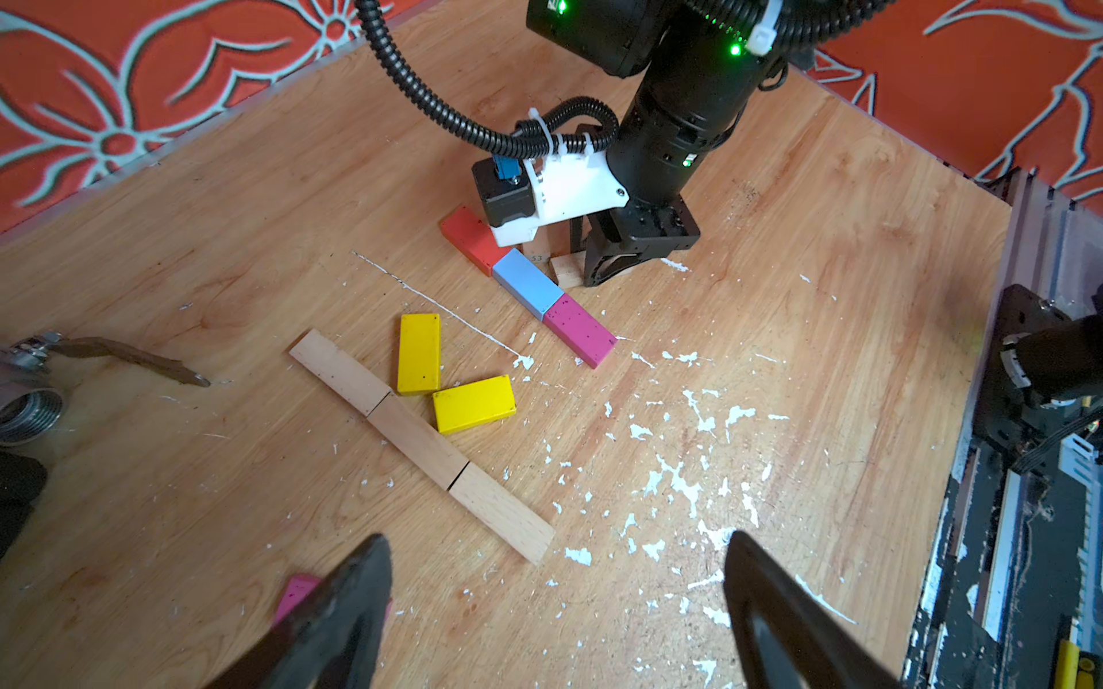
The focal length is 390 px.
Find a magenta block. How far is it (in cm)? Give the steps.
Position in the image: (569, 319)
Edges: (553, 305), (606, 356)
Size in pixels = √((606 - 553)² + (356 - 305)²) = 74 px
True size ≈ 6.0 cm
Distance from the camera = focal length · true size / size in pixels = 390 · 6.0 / 74 = 31.6 cm
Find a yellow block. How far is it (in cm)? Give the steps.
Position in the image: (469, 405)
Edges: (435, 414), (513, 394)
Size in pixels = √((513 - 435)² + (414 - 394)²) = 81 px
True size ≈ 5.8 cm
Distance from the camera = focal length · true size / size in pixels = 390 · 5.8 / 81 = 27.9 cm
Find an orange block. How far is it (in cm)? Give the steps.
Position in the image: (469, 233)
Edges: (449, 216), (498, 260)
Size in pixels = √((498 - 449)² + (260 - 216)²) = 66 px
True size ≈ 6.1 cm
Distance from the camera = focal length · true size / size in pixels = 390 · 6.1 / 66 = 36.0 cm
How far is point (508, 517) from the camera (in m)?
0.263
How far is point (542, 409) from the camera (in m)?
0.308
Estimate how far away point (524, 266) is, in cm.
33.9
